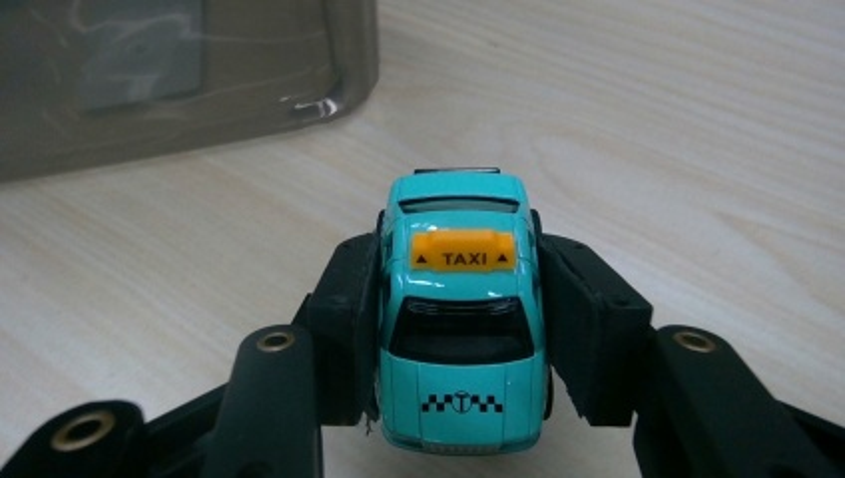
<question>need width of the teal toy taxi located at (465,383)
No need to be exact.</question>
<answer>About 3 cm.</answer>
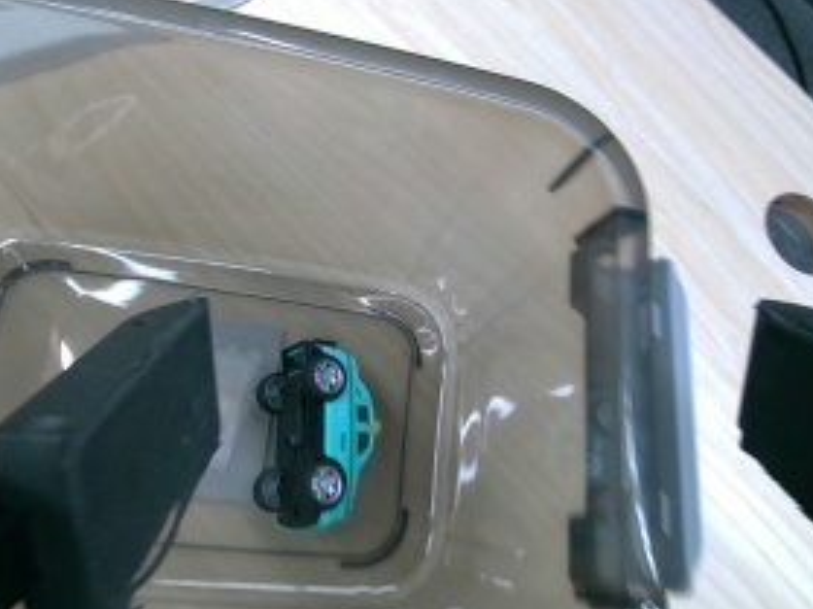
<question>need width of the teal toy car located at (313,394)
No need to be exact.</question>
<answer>About 4 cm.</answer>
